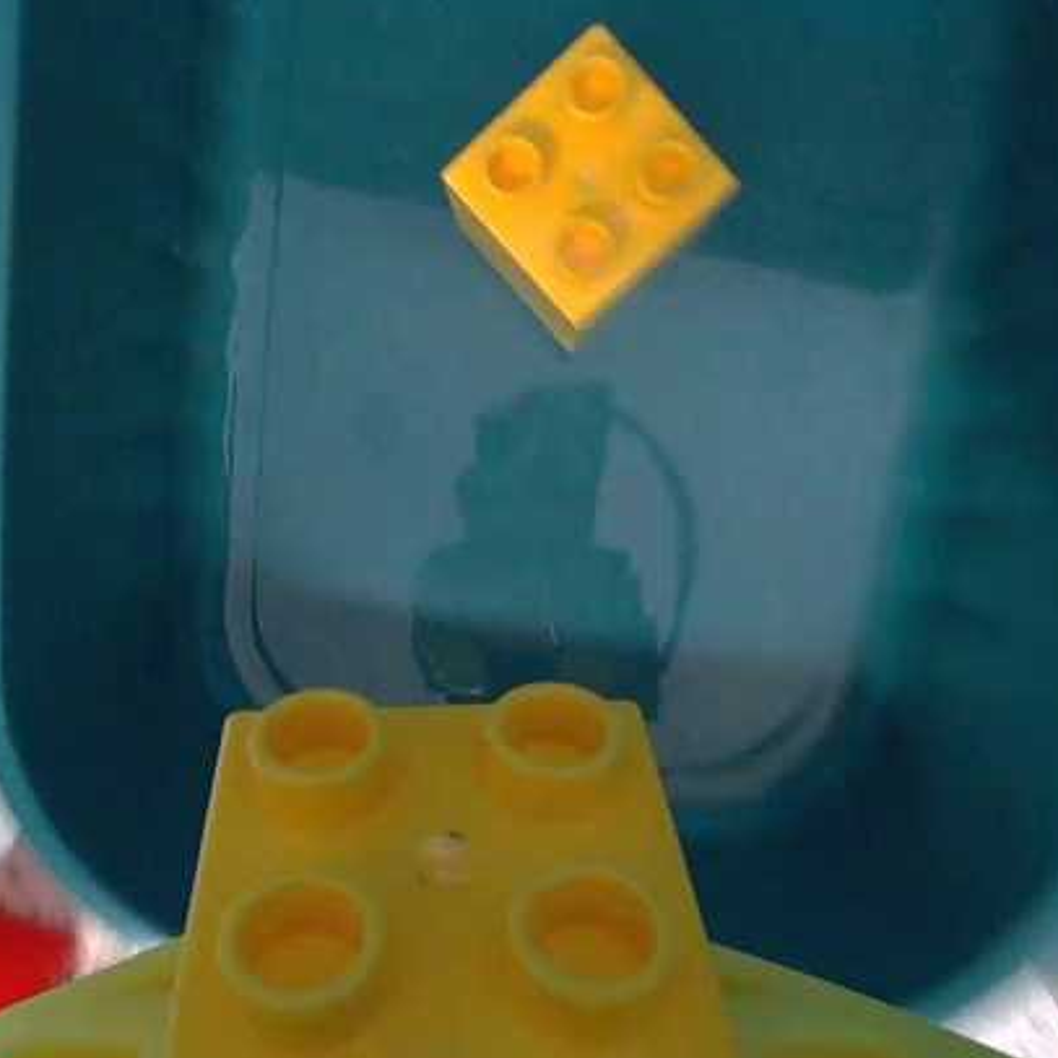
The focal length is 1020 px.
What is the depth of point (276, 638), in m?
0.21
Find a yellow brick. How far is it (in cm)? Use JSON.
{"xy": [448, 1002], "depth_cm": 5.6}
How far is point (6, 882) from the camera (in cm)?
22.6
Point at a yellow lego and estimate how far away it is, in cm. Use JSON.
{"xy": [588, 183], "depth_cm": 15.3}
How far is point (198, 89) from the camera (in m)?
0.19
